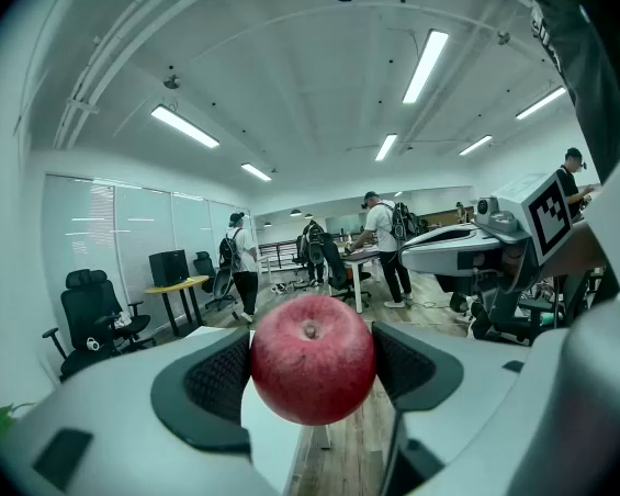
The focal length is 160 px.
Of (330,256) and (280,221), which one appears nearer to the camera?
(330,256)

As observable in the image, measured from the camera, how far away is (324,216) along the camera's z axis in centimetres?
623.1

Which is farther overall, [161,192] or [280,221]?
[280,221]

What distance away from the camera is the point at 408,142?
367.6cm

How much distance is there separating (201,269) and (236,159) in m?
2.94

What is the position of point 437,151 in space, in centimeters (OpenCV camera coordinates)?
(419.4, -316.7, 421.3)

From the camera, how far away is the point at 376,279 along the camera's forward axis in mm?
3357

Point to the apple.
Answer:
(314, 357)

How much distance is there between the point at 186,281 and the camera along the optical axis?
6.760 ft

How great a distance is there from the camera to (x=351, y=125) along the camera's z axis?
337.6cm

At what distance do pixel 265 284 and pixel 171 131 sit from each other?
3.99 metres

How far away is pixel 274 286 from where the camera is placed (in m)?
3.56

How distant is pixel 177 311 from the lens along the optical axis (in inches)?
91.99

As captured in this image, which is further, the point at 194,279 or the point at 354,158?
the point at 354,158

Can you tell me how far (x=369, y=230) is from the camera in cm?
211.2

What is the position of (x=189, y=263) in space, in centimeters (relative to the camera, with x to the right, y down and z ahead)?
(-233.9, 31.0, 278.9)

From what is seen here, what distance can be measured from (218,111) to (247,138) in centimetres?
105.3

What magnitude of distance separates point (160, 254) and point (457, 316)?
12.481 ft
